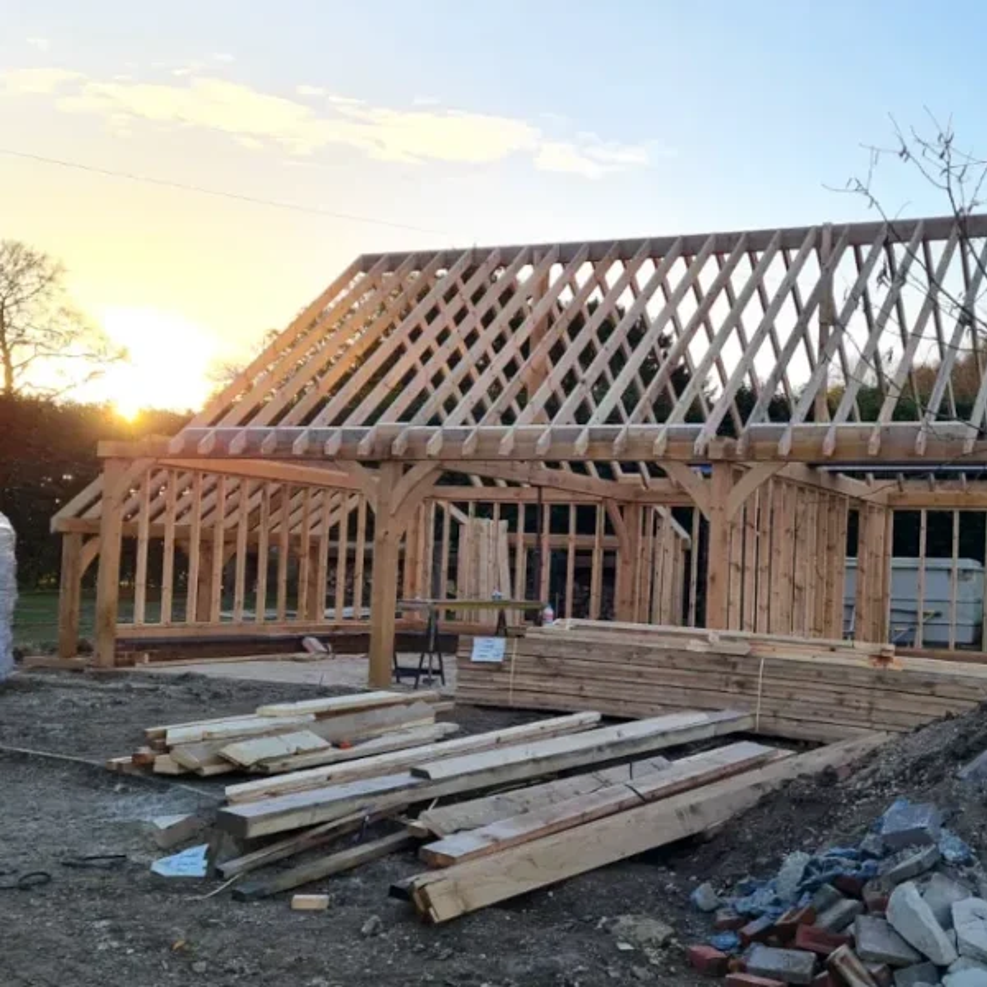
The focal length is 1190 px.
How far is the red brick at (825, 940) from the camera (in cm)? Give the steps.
Edge pixels: (796, 931), (847, 943)
Actual size: about 20.3 cm
Apparent size = sqrt((847 - 796)^2 + (943 - 931)^2) = 52 px
Depth = focal length * actual size / apparent size = 1190 * 20.3 / 52 = 464.6 cm
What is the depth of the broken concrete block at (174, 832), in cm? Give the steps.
Edge pixels: (150, 835), (204, 826)
Actual size: about 29.5 cm
Apparent size = sqrt((204 - 150)^2 + (835 - 826)^2) = 55 px
Depth = focal length * actual size / apparent size = 1190 * 29.5 / 55 = 638.3 cm
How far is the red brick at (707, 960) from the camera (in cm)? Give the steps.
Edge pixels: (683, 954), (729, 964)
Actual size: about 18.4 cm
Apparent size = sqrt((729 - 683)^2 + (964 - 954)^2) = 47 px
Depth = focal length * actual size / apparent size = 1190 * 18.4 / 47 = 465.9 cm
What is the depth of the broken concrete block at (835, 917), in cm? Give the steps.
Edge pixels: (820, 928), (859, 901)
Actual size: about 18.7 cm
Apparent size = sqrt((859 - 820)^2 + (928 - 901)^2) = 47 px
Depth = focal length * actual size / apparent size = 1190 * 18.7 / 47 = 473.5 cm
